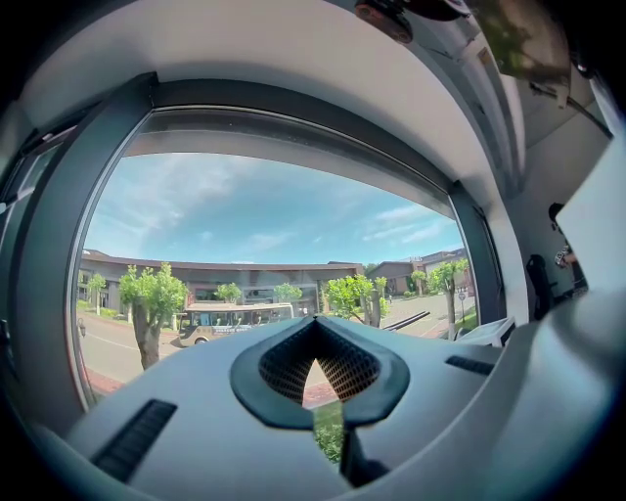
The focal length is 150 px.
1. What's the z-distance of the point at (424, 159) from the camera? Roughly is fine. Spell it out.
Fifty-eight centimetres.
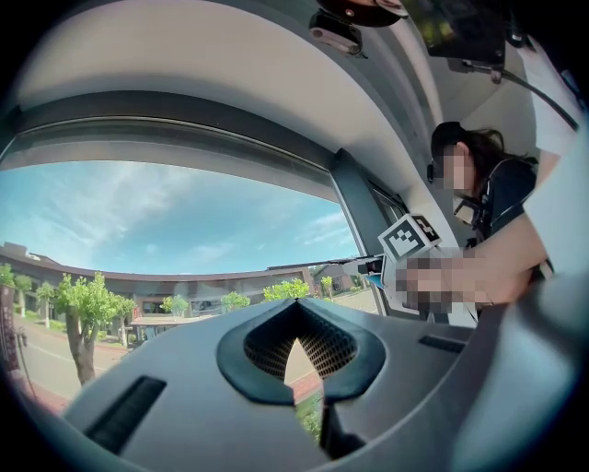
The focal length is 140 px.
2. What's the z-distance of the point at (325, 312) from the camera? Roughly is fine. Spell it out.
Eight centimetres.
